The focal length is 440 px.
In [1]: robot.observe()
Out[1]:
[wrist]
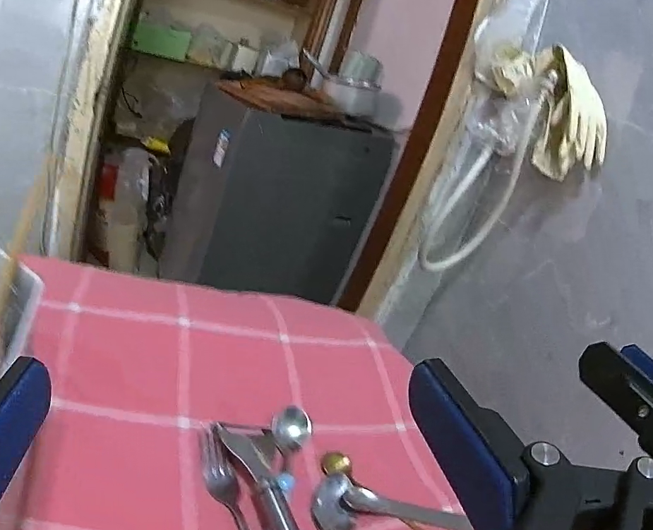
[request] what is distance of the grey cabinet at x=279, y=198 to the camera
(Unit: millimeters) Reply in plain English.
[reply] Depth: 1189 mm.
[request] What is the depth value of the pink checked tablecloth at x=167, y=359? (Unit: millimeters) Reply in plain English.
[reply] I'd say 347 mm.
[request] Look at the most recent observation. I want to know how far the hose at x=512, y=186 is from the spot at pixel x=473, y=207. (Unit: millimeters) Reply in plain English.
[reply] Around 143 mm, point to point.
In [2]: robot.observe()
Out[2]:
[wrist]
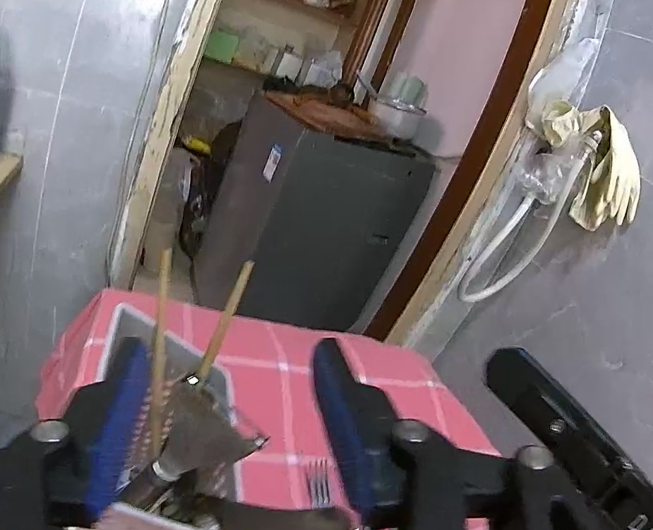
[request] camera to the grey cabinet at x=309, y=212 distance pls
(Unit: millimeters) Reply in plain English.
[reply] 1223 mm, roughly.
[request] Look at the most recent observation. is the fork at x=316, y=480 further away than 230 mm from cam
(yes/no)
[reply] Yes
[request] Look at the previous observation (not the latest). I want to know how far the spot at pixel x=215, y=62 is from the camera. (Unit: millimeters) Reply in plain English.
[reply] About 1714 mm from the camera.
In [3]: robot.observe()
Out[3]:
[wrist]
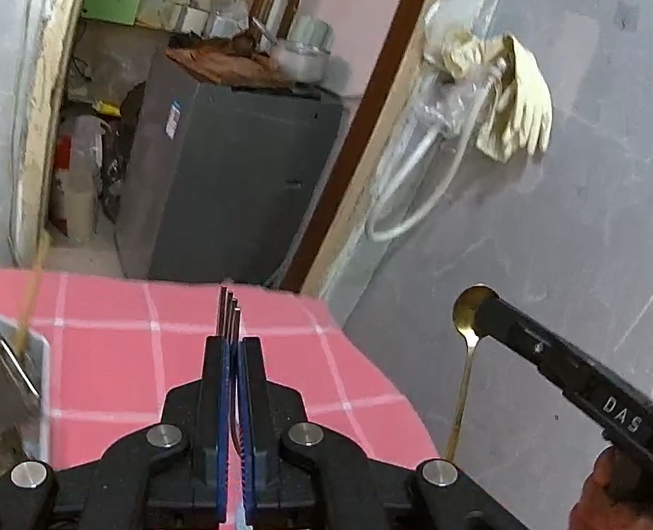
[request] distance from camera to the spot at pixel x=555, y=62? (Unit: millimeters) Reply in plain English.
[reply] That's 707 mm.
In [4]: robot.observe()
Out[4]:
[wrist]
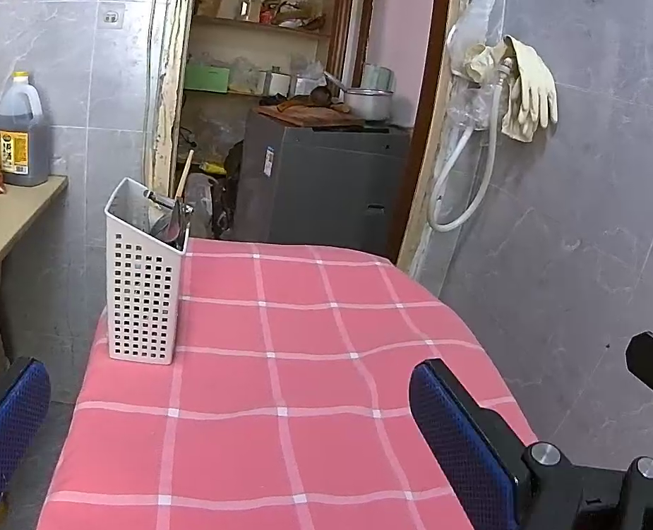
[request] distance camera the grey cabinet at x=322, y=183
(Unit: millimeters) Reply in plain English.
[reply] It's roughly 1448 mm from the lens.
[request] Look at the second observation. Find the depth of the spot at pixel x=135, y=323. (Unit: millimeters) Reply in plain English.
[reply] The camera is 216 mm from the spot at pixel x=135, y=323.
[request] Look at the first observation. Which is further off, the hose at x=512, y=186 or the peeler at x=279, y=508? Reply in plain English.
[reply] The hose is further away.
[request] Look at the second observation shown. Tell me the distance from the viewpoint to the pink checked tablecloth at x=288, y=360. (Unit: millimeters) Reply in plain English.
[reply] The pink checked tablecloth at x=288, y=360 sits about 462 mm away.
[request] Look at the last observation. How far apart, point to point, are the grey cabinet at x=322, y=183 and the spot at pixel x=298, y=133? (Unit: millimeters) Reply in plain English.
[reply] It comes to 194 mm.
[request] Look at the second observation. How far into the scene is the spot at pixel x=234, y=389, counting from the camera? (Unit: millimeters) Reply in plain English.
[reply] 405 mm, roughly.
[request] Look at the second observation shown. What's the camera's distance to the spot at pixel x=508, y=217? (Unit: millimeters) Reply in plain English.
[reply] That's 945 mm.
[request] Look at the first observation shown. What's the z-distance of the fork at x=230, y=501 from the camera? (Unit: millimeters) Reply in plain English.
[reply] Maybe 268 mm.
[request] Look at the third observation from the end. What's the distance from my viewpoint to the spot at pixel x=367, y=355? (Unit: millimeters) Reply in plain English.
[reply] Roughly 539 mm.
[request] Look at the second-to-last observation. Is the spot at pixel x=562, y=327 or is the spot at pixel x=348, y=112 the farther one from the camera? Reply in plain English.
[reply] The spot at pixel x=348, y=112, by depth.
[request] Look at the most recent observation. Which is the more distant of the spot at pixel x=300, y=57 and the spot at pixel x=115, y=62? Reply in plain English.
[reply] Probably the spot at pixel x=300, y=57.
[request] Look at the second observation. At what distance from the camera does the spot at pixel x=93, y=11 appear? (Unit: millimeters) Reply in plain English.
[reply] Looks like 502 mm.
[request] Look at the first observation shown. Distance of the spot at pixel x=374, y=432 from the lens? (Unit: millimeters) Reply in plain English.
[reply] Its depth is about 378 mm.
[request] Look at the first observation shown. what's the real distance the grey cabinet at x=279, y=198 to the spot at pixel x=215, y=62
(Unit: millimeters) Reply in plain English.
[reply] Around 940 mm, point to point.
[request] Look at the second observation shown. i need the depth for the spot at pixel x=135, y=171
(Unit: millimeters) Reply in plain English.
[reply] I'd estimate 671 mm.
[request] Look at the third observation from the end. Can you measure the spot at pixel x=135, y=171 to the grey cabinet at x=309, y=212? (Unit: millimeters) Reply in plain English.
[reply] They're about 614 mm apart.
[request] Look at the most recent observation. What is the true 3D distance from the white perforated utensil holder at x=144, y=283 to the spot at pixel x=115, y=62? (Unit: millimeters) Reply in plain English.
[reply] I'd say 671 mm.
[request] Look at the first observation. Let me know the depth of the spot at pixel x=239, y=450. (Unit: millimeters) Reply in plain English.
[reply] It's about 288 mm away.
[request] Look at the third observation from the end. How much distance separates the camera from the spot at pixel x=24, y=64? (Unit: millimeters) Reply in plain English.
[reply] Estimated at 502 mm.
